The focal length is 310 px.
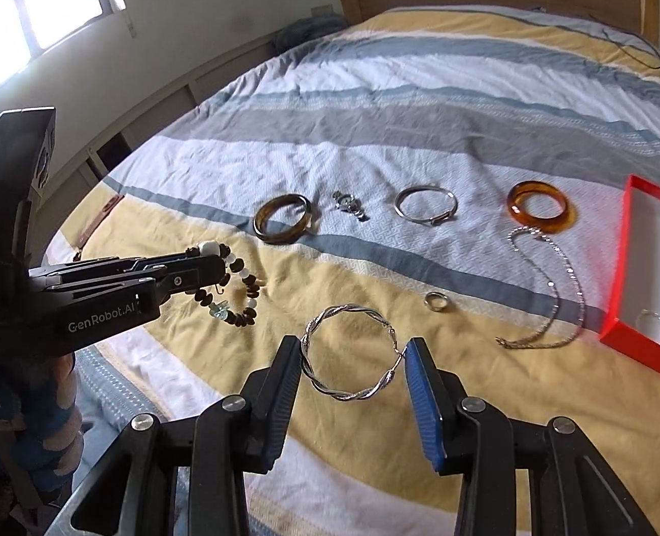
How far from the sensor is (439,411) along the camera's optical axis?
0.239 feet

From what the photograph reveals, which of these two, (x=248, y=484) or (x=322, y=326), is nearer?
(x=248, y=484)

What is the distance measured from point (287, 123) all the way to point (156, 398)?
536mm

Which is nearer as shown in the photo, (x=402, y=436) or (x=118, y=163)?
(x=402, y=436)

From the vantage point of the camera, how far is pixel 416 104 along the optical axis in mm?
488

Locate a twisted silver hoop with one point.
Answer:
[351,352]

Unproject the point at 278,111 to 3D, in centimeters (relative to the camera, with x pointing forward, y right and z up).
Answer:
(64.3, -12.3, 35.4)

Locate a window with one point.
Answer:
(16, 10)

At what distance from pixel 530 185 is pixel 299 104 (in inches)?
21.21

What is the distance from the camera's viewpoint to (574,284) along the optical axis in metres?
0.21

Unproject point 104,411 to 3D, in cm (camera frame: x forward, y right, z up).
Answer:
(23.8, -23.9, -14.9)

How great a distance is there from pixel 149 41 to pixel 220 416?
1.70 metres

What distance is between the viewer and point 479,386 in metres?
0.20

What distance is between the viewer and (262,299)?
0.29 meters

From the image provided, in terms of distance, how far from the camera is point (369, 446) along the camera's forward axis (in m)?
0.19

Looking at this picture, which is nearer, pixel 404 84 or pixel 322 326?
pixel 322 326

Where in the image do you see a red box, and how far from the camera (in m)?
(620, 284), 0.167 m

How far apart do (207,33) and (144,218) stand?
4.782 ft

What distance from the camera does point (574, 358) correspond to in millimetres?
179

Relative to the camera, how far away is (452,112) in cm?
43.7
